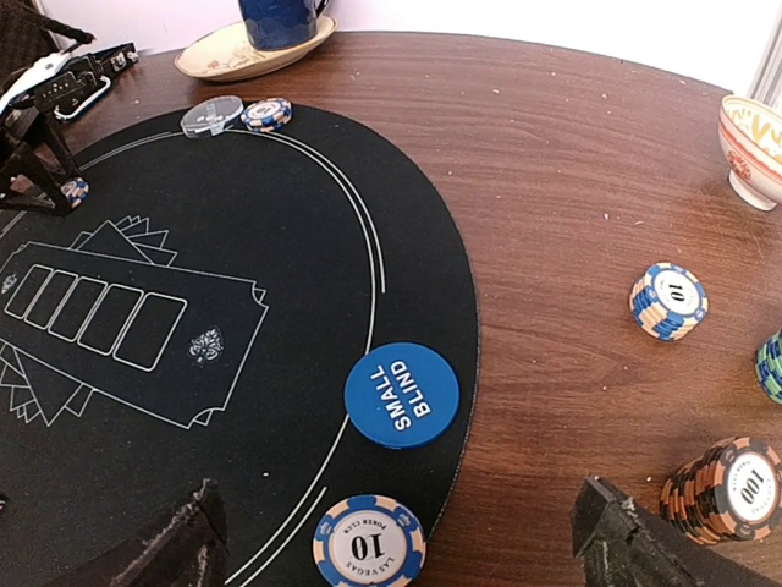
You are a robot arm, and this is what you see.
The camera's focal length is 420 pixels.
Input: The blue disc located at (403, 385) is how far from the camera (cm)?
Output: 17.4cm.
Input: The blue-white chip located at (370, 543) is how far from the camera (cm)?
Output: 13.0cm.
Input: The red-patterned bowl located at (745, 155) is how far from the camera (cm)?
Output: 21.2cm.
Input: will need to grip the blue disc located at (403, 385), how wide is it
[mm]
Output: 48mm.
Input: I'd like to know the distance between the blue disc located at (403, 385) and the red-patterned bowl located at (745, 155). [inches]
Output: 11.2in.
